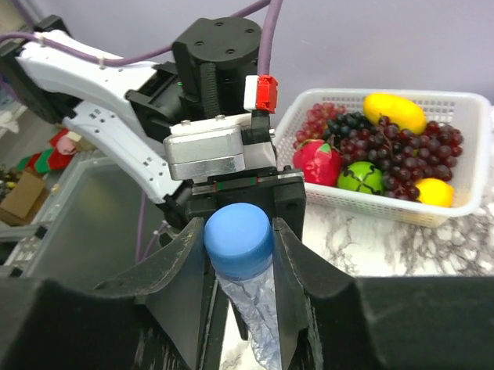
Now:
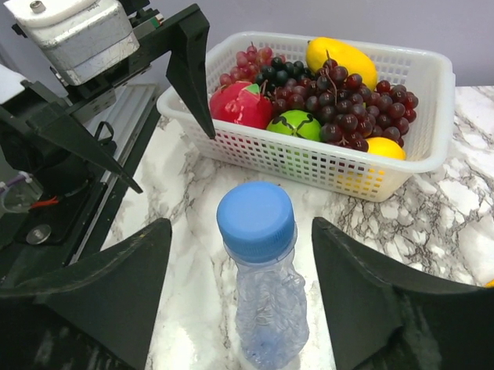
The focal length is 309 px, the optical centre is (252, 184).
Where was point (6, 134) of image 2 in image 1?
[170, 210]
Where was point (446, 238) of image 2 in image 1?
[493, 254]
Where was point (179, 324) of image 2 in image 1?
hidden
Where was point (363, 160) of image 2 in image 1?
[416, 209]
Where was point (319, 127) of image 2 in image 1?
[381, 176]
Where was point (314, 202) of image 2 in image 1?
[382, 230]
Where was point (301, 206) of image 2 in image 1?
[373, 234]
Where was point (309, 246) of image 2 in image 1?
[382, 266]
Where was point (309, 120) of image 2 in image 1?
[372, 171]
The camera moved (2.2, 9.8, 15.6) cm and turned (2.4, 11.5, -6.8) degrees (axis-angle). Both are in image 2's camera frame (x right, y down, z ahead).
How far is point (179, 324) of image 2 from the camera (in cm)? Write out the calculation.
In image 1: hidden, so can't triangulate
Estimated depth ≈ 31.1 cm
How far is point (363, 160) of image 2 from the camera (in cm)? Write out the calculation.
In image 1: (416, 209)
Lens distortion: small
Without the rotation = (416, 209) rotated by (-2.4, -11.5, 6.8) degrees = (340, 234)
Disparity in y = 234 − 160 = 74 px
Pixels from centre = 234 − 184 = 50 px
Depth = (focal length × move down − pixels from centre × move ahead) / disparity = (309 × 9.8 − 50 × 15.6) / 74 = (3028.2 − 780) / 74 = 2248.2 / 74 = 30.4 cm
